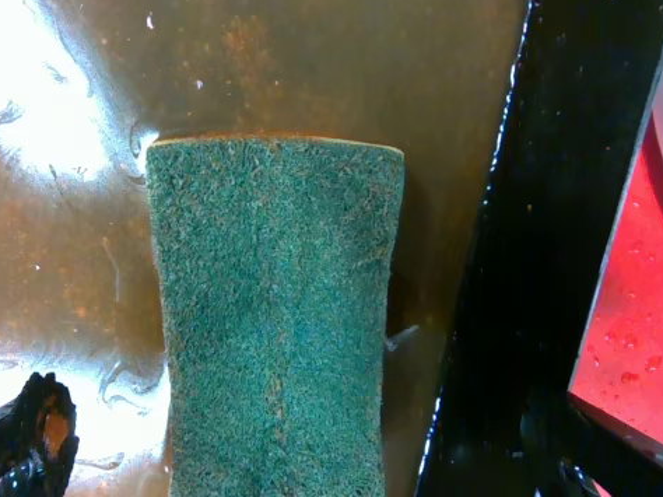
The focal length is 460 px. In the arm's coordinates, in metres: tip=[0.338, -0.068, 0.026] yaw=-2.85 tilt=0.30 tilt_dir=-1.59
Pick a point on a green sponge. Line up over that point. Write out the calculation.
Green sponge: at (277, 317)
Spot straight below the gripper: (293, 394)
Gap right in the image ~ -0.004 m
Gap up in the image ~ 0.018 m
Image right, in the arm's axes = (cos(yaw), sin(yaw)) = (cos(-2.85), sin(-2.85)) = (-0.958, -0.287)
Image up, in the arm's axes = (-sin(yaw), cos(yaw)) = (0.287, -0.958)
Move = gap right * image right + gap up * image up = -0.004 * (-0.958, -0.287) + 0.018 * (0.287, -0.958) = (0.009, -0.016) m
Target = tip + move = (0.338, -0.068) + (0.009, -0.016) = (0.347, -0.084) m
Distance to move = sqrt(0.009**2 + (-0.016)**2) = 0.018 m
Lined up before the move (within 0.02 m)? 0.018 < 0.02, so yes
